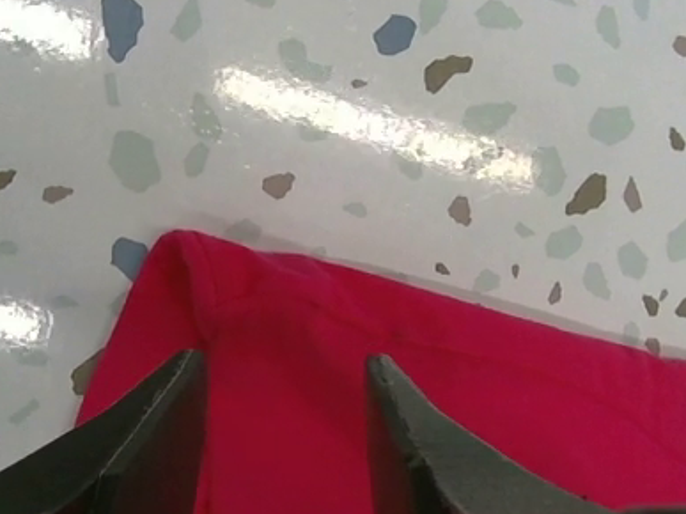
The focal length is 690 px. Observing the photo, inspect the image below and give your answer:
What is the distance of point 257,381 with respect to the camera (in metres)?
0.228

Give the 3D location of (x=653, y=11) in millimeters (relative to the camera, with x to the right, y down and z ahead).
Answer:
(115, -91, 258)

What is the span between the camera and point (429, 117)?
0.787 ft

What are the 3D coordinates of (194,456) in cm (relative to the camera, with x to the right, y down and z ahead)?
(-2.8, 3.7, 12.8)

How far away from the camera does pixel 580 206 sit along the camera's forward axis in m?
0.262

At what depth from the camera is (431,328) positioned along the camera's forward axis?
0.242 meters

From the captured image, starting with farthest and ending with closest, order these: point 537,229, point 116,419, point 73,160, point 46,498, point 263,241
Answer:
point 537,229
point 263,241
point 73,160
point 116,419
point 46,498

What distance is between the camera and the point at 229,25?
21.7 centimetres

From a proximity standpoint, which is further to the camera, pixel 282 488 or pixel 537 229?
pixel 537 229

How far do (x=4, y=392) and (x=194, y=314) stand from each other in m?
0.065

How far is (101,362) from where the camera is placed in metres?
0.217

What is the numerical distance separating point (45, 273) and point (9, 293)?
0.012m

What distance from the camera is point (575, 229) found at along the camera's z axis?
26.2 centimetres

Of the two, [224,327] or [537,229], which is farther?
[537,229]

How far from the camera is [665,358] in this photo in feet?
0.910

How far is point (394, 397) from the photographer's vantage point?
0.113m

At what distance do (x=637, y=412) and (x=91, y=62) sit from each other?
0.231 metres

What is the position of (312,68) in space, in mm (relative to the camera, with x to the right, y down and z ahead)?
(-10, -62, 226)

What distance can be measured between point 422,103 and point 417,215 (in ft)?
0.126

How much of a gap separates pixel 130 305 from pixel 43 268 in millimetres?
29

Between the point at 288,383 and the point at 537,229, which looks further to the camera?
the point at 537,229

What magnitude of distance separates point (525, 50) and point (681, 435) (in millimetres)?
163

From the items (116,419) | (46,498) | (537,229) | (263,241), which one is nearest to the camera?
(46,498)
